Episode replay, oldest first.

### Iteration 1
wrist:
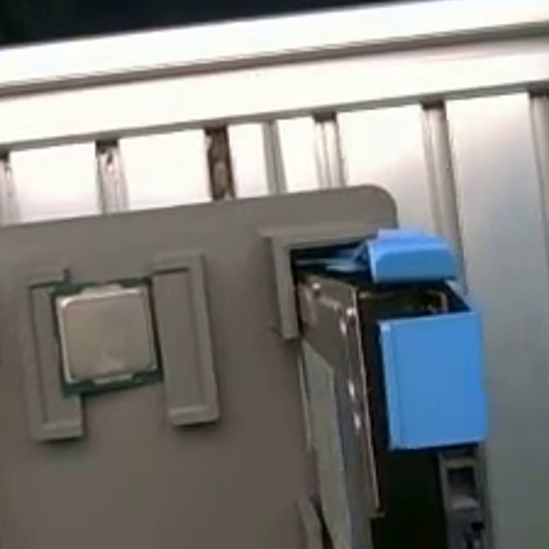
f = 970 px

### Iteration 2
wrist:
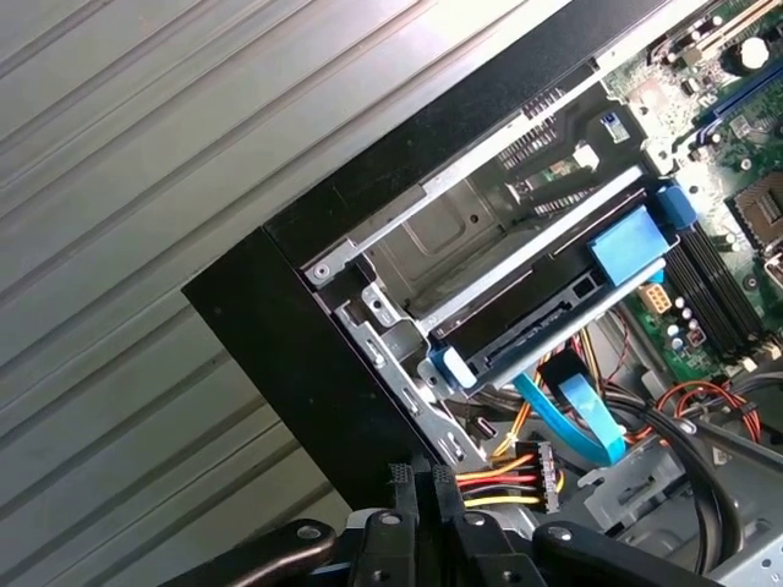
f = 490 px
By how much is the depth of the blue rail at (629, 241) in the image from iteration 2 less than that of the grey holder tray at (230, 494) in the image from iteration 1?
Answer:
6 in.
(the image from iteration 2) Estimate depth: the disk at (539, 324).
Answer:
8 in.
